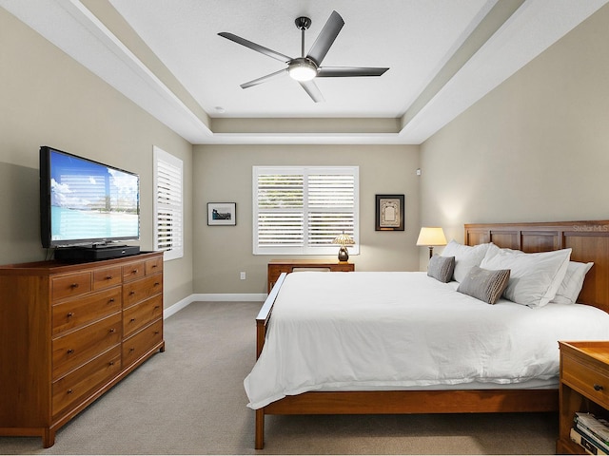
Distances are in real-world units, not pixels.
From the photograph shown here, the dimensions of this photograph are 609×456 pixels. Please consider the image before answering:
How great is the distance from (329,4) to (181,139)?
11.0ft

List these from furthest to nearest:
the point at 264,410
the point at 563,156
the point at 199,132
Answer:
the point at 199,132 → the point at 563,156 → the point at 264,410

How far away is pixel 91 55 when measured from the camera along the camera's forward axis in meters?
2.72

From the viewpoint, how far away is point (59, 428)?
6.86 feet

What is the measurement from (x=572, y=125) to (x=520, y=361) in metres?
1.72

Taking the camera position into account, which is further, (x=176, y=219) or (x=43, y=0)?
(x=176, y=219)

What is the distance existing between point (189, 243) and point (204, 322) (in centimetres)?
160

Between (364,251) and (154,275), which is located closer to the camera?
(154,275)

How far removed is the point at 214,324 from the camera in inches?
172

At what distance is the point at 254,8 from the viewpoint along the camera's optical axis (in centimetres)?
267

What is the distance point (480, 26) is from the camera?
9.14 feet

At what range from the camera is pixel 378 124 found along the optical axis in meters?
5.38

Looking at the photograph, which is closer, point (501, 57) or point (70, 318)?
point (70, 318)

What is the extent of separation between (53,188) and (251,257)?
3663mm

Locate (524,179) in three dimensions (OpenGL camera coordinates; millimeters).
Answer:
(1950, 434, -2936)

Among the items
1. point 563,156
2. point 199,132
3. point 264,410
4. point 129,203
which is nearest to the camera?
point 264,410

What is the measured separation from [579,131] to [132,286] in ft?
12.0

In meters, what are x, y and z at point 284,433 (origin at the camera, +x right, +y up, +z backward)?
(-0.13, -1.28, -2.06)

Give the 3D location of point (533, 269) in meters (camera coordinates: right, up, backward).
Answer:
(1.58, -0.29, -2.29)

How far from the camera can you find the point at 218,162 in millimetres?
5676

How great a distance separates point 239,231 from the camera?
5695 millimetres

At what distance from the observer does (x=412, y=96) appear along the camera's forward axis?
14.6 feet

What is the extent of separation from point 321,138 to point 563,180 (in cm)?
347
